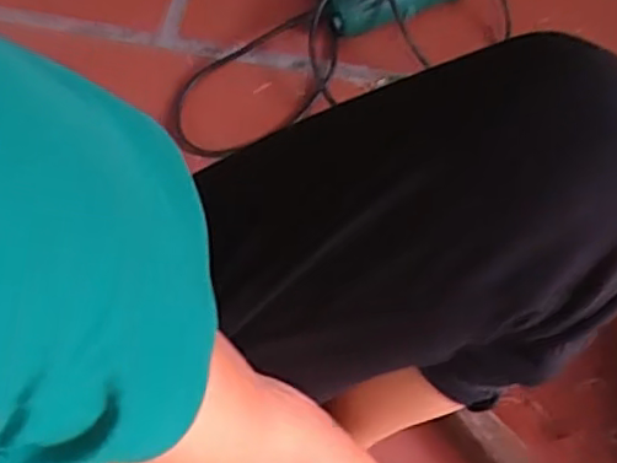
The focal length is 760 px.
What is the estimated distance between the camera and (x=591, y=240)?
0.282 m

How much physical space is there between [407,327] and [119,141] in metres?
0.151

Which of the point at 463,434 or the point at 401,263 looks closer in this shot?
the point at 401,263

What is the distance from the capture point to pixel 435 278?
30.9 cm

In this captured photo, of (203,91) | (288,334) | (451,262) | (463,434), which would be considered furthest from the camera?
(203,91)

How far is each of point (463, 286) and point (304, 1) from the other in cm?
62.0

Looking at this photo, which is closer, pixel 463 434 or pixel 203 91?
pixel 463 434

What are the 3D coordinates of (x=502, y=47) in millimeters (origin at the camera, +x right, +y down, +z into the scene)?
(83, -79, 321)

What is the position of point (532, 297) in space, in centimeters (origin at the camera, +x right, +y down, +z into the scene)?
(9.0, 2.7, 30.0)

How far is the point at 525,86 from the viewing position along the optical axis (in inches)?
12.36

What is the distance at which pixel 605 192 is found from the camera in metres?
0.279

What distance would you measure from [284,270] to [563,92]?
0.138 meters

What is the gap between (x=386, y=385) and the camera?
374 mm

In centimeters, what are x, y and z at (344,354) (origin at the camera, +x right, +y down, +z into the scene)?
(1.6, 5.5, 34.1)

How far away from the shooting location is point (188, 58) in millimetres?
772

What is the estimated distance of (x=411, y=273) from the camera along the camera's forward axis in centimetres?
31.1

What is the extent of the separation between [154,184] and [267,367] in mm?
135

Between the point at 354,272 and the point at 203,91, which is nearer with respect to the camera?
the point at 354,272

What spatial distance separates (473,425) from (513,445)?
35 millimetres

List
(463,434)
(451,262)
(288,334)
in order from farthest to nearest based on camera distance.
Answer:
1. (463,434)
2. (288,334)
3. (451,262)

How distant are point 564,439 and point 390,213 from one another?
0.404m

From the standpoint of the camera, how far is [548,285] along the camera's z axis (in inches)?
11.66

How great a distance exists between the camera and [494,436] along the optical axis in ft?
1.935
